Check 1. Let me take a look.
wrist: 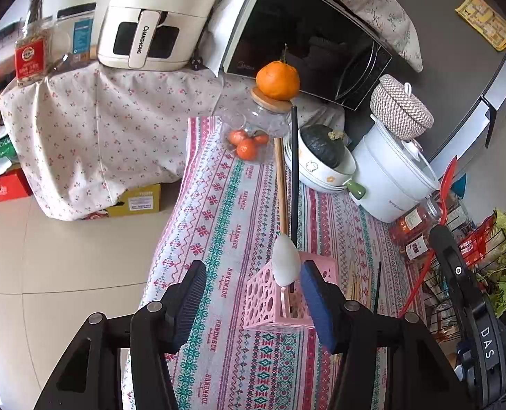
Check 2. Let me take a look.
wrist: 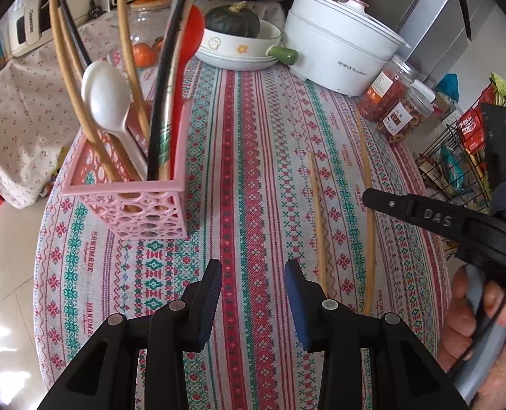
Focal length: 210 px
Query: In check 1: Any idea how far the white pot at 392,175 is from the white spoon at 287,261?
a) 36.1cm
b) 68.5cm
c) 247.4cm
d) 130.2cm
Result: a
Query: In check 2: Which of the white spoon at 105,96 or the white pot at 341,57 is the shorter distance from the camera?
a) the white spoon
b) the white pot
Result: a
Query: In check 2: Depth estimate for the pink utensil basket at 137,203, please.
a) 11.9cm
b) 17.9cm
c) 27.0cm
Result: a
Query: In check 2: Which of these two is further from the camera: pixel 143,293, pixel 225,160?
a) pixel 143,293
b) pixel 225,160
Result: b
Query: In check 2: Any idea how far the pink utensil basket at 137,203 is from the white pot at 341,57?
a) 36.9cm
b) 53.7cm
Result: a
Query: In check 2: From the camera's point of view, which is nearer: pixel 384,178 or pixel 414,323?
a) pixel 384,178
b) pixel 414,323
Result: b
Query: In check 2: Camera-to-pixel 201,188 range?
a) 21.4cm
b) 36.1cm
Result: a
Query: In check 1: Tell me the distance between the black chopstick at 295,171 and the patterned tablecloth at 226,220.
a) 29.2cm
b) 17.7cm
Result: b
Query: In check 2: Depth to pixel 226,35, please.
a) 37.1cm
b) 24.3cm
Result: b
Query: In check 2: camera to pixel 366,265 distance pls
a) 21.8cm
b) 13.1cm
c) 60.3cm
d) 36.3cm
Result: a
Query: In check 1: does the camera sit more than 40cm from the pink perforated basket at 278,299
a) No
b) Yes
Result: a
